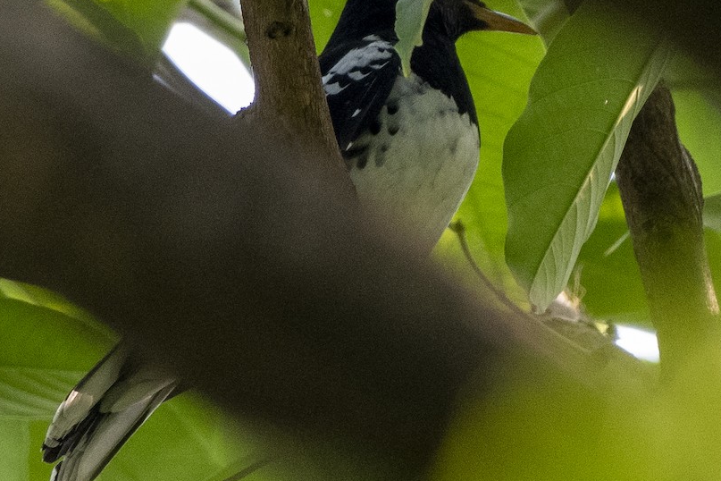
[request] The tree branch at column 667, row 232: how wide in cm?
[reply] 2.1 centimetres
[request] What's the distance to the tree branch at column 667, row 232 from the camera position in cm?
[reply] 55.1 centimetres
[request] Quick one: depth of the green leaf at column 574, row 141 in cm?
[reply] 50.4 centimetres
